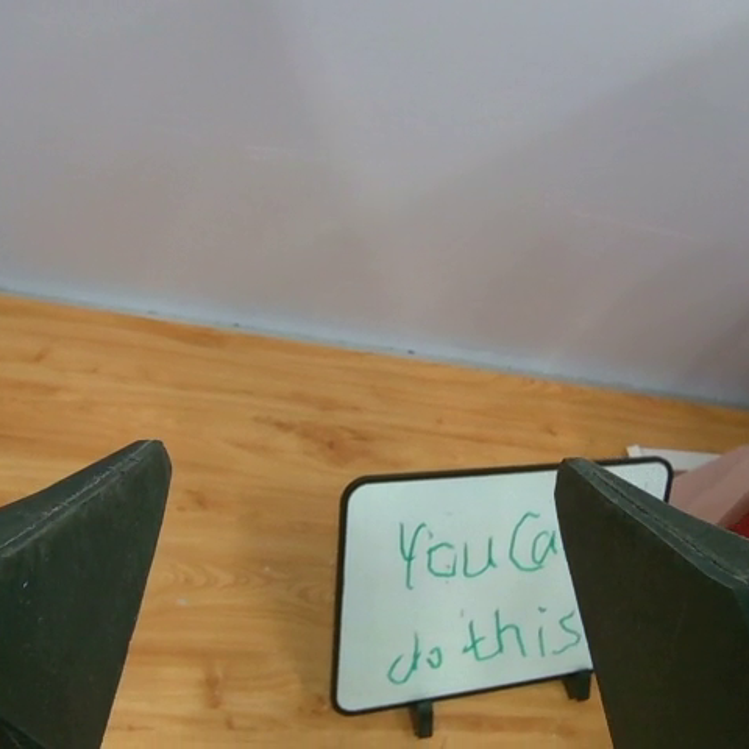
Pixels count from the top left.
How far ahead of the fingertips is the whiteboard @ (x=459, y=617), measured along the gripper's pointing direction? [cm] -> 12.6 centimetres along the approach axis.
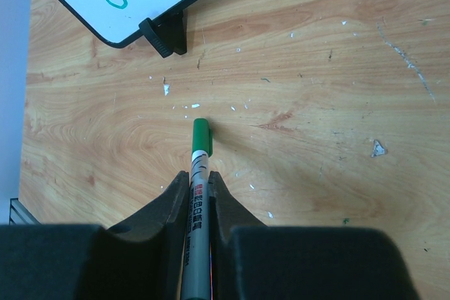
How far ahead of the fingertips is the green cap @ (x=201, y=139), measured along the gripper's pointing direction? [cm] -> 3.8 centimetres along the approach axis.
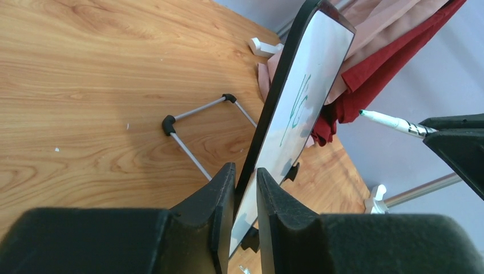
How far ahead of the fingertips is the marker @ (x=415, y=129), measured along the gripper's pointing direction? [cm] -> 4.7 centimetres along the approach axis.
